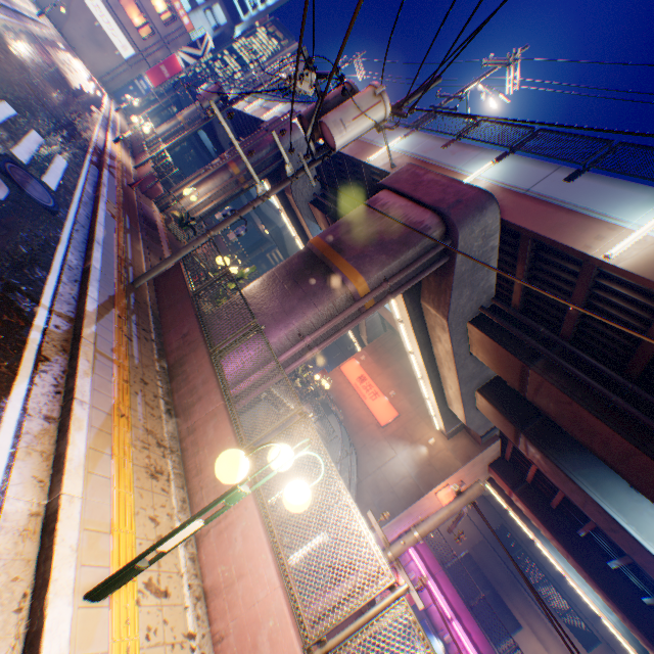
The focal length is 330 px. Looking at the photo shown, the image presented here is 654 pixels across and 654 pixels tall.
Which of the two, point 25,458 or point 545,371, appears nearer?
point 25,458

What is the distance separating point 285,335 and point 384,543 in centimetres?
532

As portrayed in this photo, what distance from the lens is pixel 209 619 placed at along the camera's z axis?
12.9 ft

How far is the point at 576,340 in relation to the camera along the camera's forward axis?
32.3ft

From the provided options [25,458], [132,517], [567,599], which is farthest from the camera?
[567,599]

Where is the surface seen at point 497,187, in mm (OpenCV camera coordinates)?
(5293, -4339, 10172)

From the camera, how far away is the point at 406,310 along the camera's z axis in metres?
12.0

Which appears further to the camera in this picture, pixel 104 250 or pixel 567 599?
pixel 567 599

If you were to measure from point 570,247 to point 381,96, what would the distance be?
19.0 feet

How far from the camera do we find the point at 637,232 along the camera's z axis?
7289 millimetres

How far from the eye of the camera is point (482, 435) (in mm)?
20594

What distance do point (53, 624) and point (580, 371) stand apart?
38.3 ft

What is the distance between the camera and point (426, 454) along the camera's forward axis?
21938 mm

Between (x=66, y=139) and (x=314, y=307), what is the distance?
38.6 ft

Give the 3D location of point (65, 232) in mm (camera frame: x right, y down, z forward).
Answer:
(-5995, -2170, 7508)

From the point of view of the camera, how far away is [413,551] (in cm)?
2239

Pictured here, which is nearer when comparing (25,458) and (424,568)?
(25,458)

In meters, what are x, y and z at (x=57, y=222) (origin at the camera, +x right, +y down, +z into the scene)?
(-6.15, -2.39, 7.47)

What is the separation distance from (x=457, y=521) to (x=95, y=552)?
677 centimetres

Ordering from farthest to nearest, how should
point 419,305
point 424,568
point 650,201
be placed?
point 424,568, point 419,305, point 650,201

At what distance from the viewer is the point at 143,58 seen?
38.5 meters

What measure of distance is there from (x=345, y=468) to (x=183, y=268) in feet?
53.9

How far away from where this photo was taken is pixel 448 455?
70.2 ft
